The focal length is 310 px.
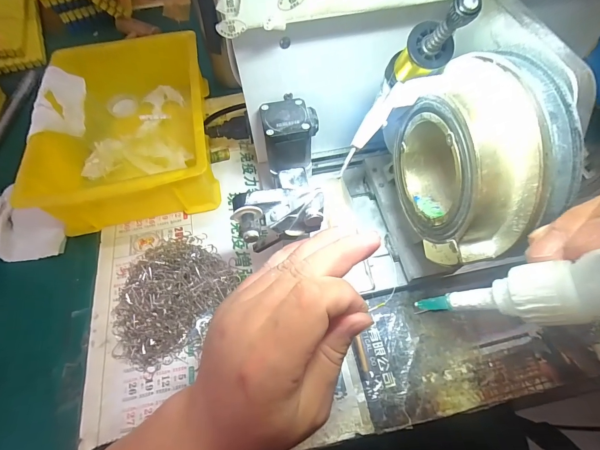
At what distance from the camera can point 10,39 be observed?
1.559 feet

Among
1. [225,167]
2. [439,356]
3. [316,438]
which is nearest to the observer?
[316,438]

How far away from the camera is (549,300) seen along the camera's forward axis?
0.10 metres

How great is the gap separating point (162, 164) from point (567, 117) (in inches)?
14.02

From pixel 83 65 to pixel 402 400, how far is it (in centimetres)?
52.8

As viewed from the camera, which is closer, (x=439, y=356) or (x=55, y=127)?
(x=439, y=356)

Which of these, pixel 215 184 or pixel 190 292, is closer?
pixel 190 292

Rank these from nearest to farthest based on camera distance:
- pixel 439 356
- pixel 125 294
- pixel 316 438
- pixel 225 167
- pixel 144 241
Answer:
1. pixel 316 438
2. pixel 439 356
3. pixel 125 294
4. pixel 144 241
5. pixel 225 167

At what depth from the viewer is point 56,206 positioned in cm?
30.2

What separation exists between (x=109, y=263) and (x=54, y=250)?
62mm

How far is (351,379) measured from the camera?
268 millimetres

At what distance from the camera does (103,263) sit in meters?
0.33

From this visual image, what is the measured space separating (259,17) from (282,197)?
0.11 m

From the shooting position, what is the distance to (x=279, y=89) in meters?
0.28

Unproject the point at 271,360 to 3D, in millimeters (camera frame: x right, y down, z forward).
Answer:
(-13, 62, 140)

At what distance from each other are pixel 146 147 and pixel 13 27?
0.38m

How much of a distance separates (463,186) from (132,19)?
1.942ft

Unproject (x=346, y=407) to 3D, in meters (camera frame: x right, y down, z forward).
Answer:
(0.039, 0.154, 0.259)

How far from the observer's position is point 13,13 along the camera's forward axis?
0.50 metres

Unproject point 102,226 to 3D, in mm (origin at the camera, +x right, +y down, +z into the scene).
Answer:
(-220, 1, 340)

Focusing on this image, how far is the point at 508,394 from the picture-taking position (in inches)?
10.23

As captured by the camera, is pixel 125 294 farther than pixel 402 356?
Yes

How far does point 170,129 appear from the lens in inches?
15.50
